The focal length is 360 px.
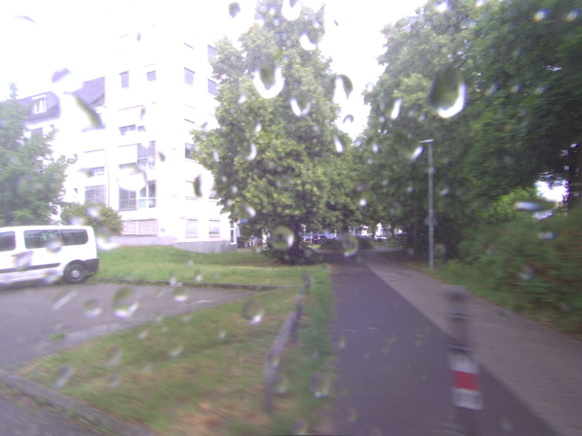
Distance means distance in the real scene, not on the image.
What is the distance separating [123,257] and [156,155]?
12.7 m

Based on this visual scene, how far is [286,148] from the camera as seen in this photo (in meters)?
15.0

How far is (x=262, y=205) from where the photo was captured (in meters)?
14.8

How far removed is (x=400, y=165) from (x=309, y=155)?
4.07 metres

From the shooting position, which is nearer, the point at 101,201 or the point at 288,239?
the point at 288,239

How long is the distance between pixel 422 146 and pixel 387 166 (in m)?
1.72

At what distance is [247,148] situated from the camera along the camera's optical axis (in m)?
15.9

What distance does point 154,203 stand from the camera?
3195cm

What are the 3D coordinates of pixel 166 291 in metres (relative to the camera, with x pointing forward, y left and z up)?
(9.31, 3.20, -1.82)

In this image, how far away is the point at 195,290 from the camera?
30.5 ft

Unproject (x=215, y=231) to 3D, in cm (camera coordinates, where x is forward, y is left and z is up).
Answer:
(3274, 683, -118)

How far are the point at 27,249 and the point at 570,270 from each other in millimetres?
13779

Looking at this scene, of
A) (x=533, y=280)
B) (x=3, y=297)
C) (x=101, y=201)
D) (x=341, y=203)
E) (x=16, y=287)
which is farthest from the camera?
(x=101, y=201)

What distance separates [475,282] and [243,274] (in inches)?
282

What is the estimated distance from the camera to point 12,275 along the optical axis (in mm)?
11122

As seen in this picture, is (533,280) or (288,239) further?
(288,239)

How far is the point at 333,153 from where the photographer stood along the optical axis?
17.5 metres

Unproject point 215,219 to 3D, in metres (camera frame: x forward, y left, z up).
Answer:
(32.71, 6.81, -0.15)

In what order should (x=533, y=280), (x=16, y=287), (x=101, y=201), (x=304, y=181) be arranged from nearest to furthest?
(x=533, y=280) < (x=16, y=287) < (x=304, y=181) < (x=101, y=201)

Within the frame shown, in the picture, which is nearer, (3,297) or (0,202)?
(3,297)

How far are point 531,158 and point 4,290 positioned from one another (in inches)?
668

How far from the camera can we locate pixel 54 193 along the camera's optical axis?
1959cm

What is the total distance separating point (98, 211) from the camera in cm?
2614
